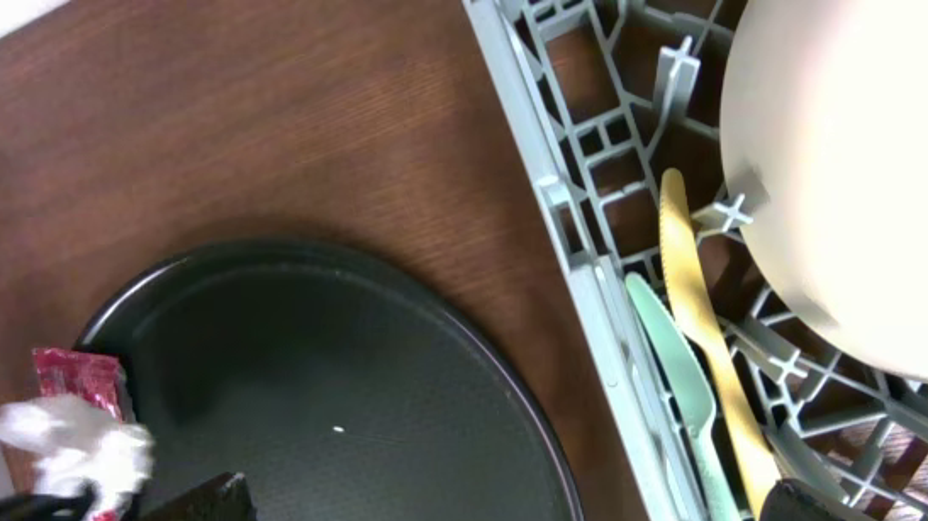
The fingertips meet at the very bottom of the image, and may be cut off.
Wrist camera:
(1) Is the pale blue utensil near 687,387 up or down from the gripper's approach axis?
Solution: down
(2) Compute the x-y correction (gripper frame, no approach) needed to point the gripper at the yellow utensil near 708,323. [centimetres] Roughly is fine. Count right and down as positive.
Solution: (9, 4)
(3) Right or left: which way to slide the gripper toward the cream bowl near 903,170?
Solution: right
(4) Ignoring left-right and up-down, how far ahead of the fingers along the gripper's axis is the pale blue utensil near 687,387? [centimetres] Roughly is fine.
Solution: 14
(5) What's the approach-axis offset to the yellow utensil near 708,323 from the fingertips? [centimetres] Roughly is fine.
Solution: 15
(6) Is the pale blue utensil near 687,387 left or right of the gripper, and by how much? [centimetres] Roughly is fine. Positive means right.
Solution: 8
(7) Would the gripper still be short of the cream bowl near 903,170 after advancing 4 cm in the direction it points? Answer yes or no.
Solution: Yes
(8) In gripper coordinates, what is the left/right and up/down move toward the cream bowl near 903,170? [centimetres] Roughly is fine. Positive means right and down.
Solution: (11, -4)
